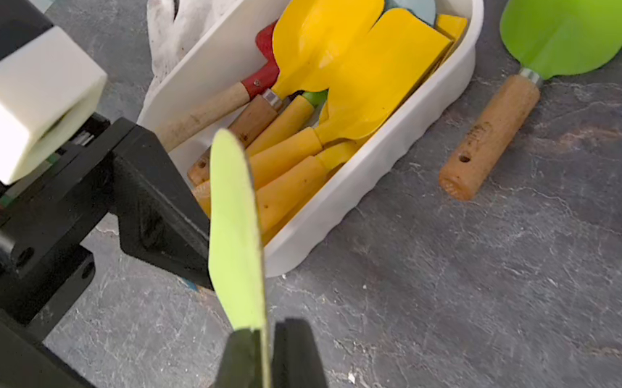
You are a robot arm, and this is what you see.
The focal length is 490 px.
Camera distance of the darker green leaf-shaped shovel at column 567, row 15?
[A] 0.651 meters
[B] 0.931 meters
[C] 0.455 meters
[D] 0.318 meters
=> D
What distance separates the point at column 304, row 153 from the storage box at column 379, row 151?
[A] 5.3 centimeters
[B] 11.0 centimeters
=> A
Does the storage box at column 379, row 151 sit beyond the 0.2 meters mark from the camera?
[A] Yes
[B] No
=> A
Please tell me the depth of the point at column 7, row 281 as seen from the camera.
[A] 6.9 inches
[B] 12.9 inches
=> A
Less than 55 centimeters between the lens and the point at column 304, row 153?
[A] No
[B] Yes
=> B
